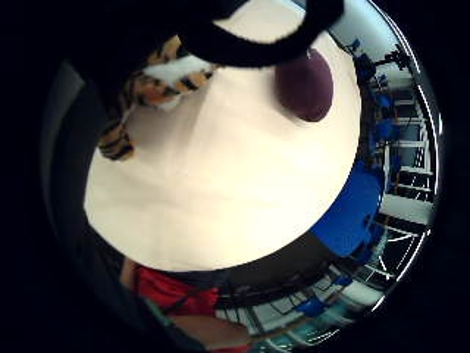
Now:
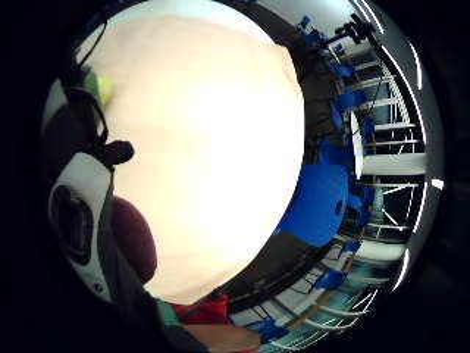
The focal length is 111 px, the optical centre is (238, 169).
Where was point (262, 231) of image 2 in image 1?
[318, 205]
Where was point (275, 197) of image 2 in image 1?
[336, 172]
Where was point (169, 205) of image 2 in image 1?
[261, 116]
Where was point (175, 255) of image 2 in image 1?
[230, 192]
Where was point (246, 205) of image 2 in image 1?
[319, 162]
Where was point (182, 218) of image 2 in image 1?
[268, 139]
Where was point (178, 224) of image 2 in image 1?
[260, 144]
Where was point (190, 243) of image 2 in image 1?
[259, 180]
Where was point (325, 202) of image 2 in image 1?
[357, 210]
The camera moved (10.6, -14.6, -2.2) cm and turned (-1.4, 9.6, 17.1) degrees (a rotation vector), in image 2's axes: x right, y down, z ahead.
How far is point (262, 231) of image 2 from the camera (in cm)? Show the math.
Match in image 1: (318, 205)
Lens distortion: too large to triangulate
Depth by eye ≈ 28.1 cm
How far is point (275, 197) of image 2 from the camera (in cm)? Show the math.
Match in image 1: (336, 172)
Lens distortion: too large to triangulate
Depth by eye ≈ 29.2 cm
